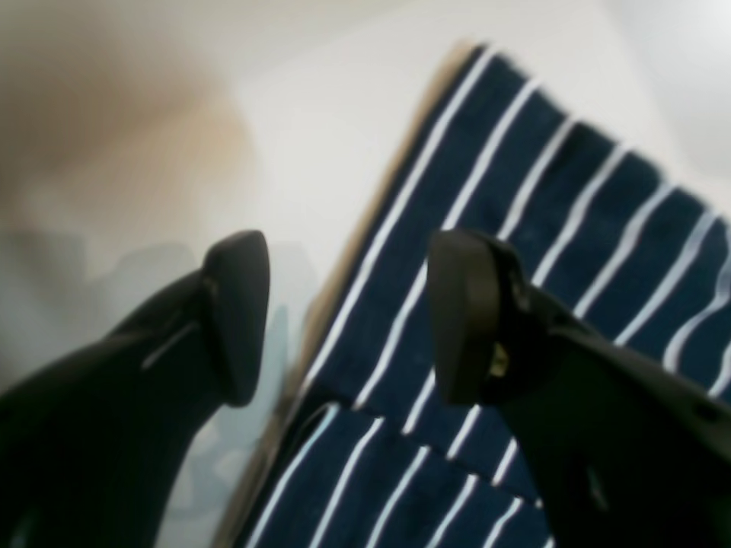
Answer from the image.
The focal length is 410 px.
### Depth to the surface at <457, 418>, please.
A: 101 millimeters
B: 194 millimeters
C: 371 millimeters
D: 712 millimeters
B

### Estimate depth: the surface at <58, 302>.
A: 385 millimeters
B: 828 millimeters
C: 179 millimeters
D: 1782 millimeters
C

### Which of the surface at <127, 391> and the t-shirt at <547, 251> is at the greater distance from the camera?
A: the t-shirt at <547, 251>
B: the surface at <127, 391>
A

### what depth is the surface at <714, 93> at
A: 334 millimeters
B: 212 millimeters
B

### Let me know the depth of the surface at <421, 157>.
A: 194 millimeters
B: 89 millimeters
A

